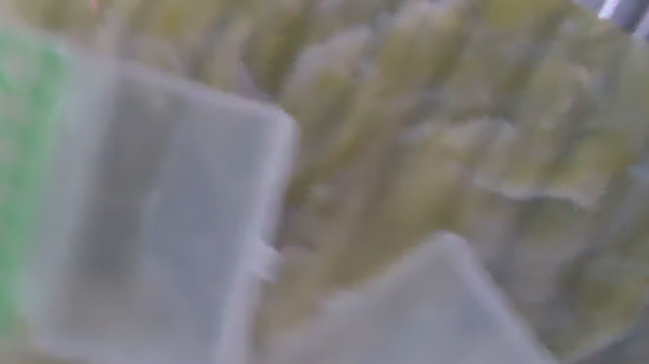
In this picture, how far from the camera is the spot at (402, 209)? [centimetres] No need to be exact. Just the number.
49
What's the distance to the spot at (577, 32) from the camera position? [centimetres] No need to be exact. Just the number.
49
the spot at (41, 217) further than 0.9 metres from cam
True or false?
False
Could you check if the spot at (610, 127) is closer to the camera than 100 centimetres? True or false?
True
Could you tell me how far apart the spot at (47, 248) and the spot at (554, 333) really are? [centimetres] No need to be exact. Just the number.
29
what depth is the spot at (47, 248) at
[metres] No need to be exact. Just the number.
0.49
